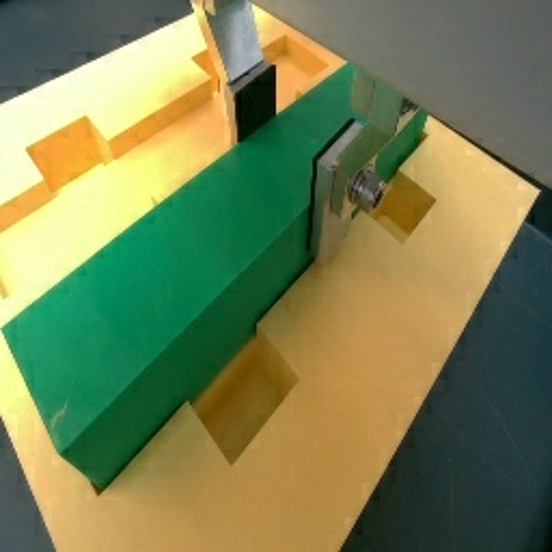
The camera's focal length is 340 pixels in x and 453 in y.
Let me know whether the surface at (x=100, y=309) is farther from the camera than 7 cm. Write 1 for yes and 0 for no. 1
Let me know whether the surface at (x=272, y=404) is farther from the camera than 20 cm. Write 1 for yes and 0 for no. 0
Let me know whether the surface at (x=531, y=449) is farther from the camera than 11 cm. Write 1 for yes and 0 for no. 1
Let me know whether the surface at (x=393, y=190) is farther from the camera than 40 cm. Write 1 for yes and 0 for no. 0
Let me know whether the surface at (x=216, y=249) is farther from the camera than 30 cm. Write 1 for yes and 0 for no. 0
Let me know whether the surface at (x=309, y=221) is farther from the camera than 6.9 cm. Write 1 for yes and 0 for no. 1
